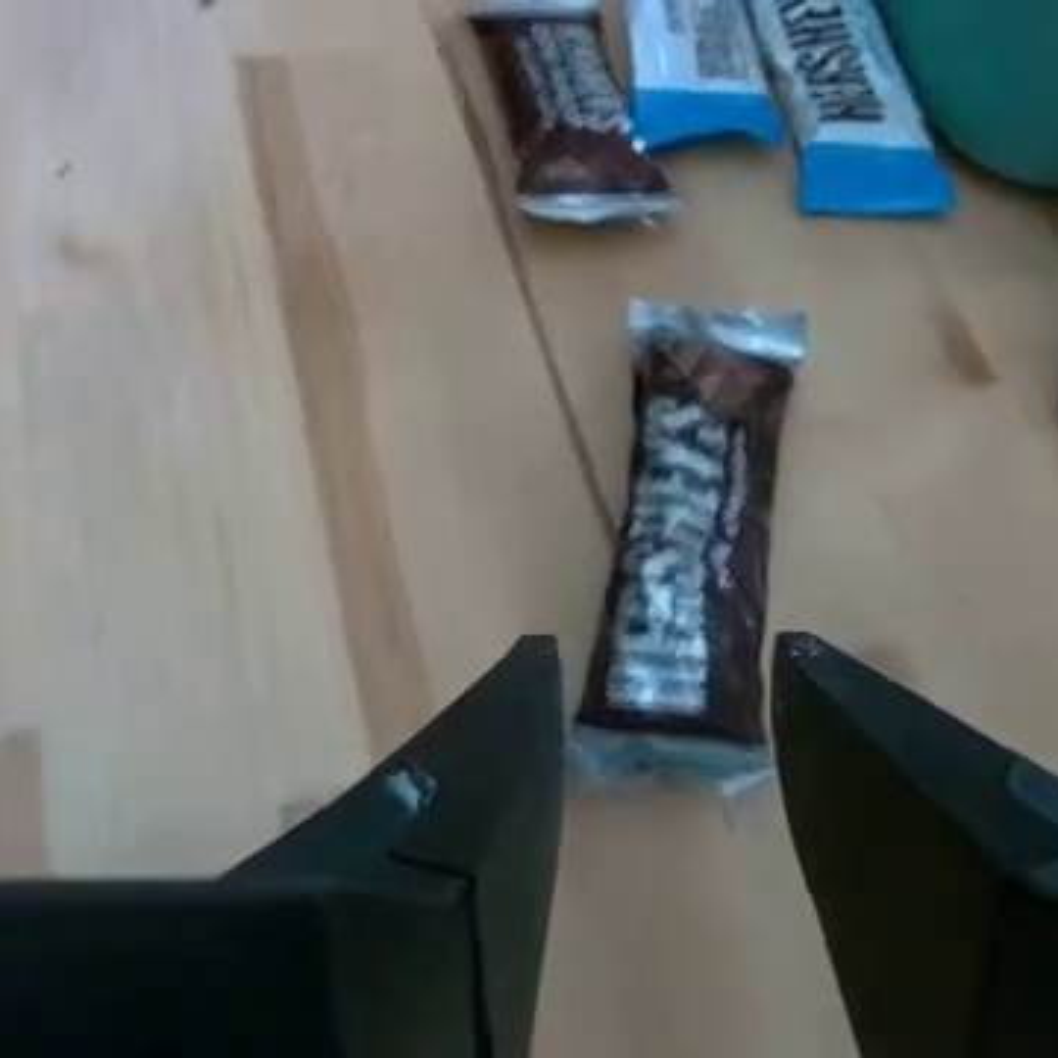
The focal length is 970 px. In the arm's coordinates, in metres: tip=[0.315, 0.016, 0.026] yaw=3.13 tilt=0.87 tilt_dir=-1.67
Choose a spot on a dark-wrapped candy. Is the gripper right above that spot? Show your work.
Dark-wrapped candy: pixel (683, 559)
Spot straight below the gripper: (659, 753)
Error right in the picture ≈ 0.005 m
Error up in the picture ≈ 0.028 m
Picture right, in the arm's axes = (cos(yaw), sin(yaw)) = (cos(3.13), sin(3.13)) = (-1.000, 0.012)
Picture up, in the arm's axes = (-sin(yaw), cos(yaw)) = (-0.012, -1.000)
Move = error right · picture right + error up · picture up = 0.005 · (-1.000, 0.012) + 0.028 · (-0.012, -1.000) = (-0.005, -0.028) m
New position = tip + move = (0.315, 0.016) + (-0.005, -0.028) = (0.310, -0.012) m
Distance to move = √((-0.005)² + (-0.028)²) = 0.028 m
Lined up (within 0.02 m)? 0.028 ≥ 0.02, so no
